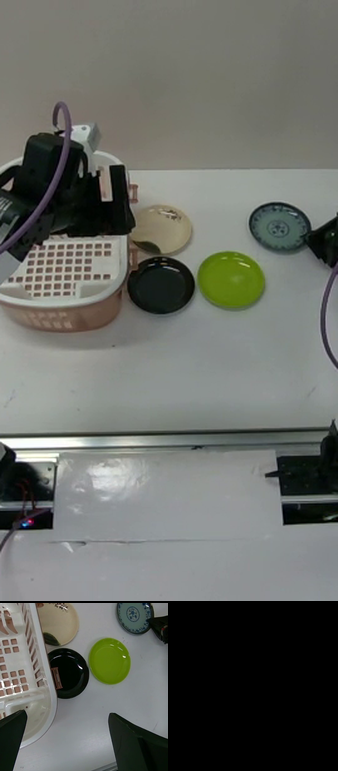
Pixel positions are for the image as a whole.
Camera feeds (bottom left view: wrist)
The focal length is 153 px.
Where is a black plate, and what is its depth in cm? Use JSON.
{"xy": [72, 670], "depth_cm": 46.4}
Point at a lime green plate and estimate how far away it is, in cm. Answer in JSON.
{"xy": [109, 660], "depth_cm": 50.2}
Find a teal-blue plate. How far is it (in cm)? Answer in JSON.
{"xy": [134, 616], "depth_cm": 53.1}
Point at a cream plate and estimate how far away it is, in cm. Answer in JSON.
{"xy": [61, 624], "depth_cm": 46.4}
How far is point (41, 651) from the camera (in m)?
0.287
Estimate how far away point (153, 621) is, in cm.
51.9
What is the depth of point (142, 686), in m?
0.543
